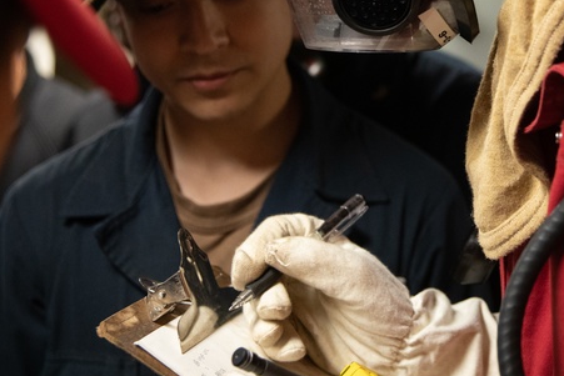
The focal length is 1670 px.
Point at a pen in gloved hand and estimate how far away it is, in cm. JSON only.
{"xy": [322, 232], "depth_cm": 123.9}
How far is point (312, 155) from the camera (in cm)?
146.5
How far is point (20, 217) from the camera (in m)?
1.47
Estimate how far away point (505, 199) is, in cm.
108.4
